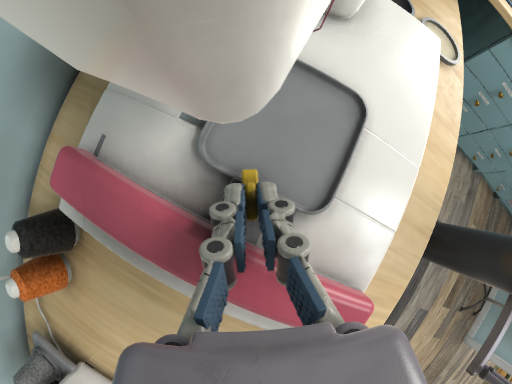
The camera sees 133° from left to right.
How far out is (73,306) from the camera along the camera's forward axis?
246 mm

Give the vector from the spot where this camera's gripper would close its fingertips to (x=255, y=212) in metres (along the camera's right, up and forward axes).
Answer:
(0.002, -0.002, 0.006)

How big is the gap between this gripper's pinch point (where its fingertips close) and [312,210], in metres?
0.063

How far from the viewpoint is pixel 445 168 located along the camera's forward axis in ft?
0.861

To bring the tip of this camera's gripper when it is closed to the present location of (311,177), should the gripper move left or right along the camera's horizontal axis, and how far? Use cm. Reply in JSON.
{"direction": "right", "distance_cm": 4.9}

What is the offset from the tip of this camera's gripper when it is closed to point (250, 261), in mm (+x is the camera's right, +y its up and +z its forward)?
(-1, -35, 3)

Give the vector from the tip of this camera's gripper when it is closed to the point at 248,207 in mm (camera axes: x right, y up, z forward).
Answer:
(-2, 1, 6)

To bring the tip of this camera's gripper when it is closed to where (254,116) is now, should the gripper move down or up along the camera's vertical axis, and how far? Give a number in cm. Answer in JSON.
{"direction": "up", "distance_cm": 7.5}

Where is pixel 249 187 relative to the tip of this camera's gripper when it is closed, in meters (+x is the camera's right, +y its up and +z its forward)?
(-0.002, 0.015, 0.005)

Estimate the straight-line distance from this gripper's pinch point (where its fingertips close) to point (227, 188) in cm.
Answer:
2.1

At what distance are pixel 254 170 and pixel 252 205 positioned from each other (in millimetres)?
29

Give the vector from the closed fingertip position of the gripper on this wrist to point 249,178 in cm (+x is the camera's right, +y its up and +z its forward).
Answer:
(-0.2, 2.1, 2.1)

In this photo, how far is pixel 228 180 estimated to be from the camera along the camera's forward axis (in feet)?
0.596

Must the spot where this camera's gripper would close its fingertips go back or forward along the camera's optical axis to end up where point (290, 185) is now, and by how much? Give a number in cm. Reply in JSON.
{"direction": "forward", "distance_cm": 4.0}

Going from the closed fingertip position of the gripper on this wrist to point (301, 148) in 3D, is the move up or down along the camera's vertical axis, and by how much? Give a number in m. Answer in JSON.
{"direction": "up", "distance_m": 0.048}

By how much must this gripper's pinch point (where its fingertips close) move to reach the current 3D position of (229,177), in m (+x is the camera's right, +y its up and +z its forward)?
(-0.019, 0.024, 0.042)

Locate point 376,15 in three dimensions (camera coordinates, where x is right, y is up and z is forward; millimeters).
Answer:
(150, 220, 184)

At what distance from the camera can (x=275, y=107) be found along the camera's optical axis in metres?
0.178
